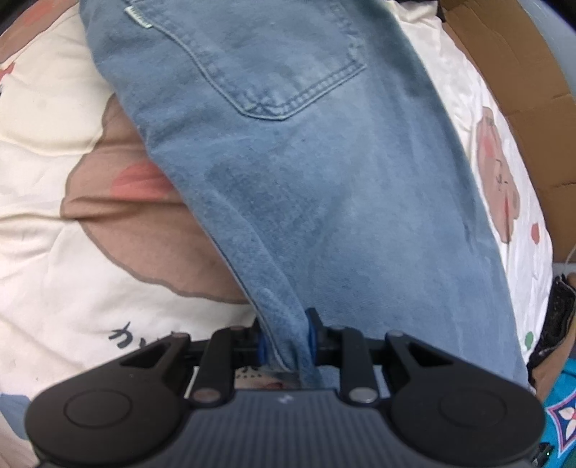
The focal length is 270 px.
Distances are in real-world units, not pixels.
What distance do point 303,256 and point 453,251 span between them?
0.519 ft

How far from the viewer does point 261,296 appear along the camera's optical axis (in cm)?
11.0

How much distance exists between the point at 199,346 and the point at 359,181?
0.144 metres

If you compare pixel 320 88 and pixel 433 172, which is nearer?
pixel 320 88

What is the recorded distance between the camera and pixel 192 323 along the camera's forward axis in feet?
0.506

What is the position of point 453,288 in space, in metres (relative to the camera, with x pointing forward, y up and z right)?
(0.214, -0.030, 0.155)

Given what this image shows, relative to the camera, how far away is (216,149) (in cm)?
12.8

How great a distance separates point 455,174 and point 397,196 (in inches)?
3.80

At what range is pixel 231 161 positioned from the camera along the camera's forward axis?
0.428ft

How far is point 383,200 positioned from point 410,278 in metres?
0.063

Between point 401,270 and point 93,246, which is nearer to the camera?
point 93,246

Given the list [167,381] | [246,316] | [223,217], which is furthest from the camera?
[246,316]

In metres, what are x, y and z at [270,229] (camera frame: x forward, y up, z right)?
(0.141, 0.014, -0.008)

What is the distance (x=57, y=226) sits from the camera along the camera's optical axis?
0.400 ft

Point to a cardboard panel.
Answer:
(522, 90)

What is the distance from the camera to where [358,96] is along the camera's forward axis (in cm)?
17.5

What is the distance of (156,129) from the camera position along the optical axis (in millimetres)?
116

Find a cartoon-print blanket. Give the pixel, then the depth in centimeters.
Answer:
(54,252), 12.2 centimeters

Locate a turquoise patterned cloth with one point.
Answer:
(558,413)

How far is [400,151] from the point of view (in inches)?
7.59
